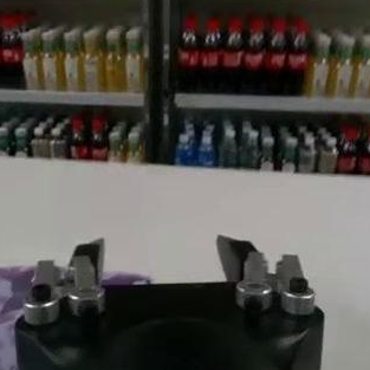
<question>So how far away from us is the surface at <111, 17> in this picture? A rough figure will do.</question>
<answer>It's roughly 5 ft from the lens.</answer>
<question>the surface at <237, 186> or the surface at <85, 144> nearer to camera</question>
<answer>Looks like the surface at <237, 186>.</answer>
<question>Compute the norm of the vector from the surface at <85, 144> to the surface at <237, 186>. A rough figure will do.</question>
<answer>Around 3 ft, point to point.</answer>
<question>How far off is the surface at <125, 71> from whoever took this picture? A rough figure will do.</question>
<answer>4 ft, roughly.</answer>
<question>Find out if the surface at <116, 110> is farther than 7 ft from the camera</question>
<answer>nope</answer>
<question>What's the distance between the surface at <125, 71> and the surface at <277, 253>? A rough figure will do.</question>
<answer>That's roughly 4 ft.</answer>
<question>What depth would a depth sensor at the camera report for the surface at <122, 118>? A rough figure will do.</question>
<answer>5 ft from the camera.</answer>
